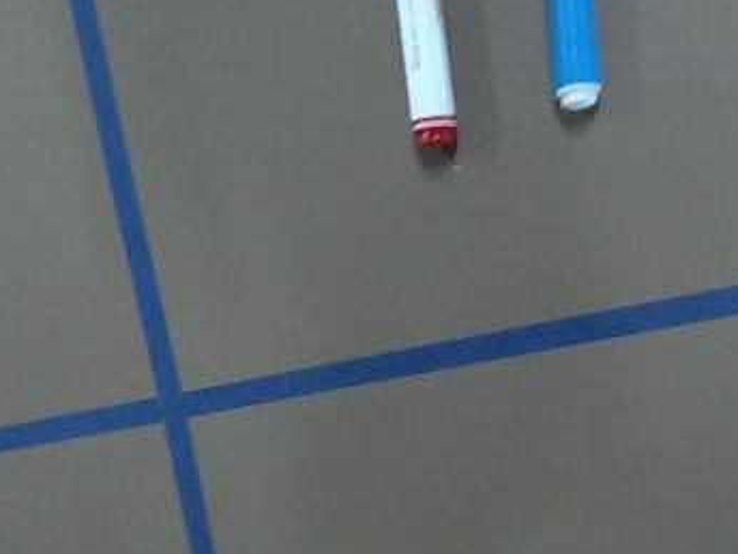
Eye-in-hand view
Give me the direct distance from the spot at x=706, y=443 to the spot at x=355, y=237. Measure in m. 0.143 m
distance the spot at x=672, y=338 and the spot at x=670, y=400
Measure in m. 0.021 m
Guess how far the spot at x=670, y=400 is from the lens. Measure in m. 0.325 m
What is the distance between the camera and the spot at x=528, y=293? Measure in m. 0.341 m
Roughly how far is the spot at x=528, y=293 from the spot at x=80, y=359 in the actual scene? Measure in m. 0.176 m
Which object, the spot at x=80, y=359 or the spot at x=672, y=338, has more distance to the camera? the spot at x=80, y=359
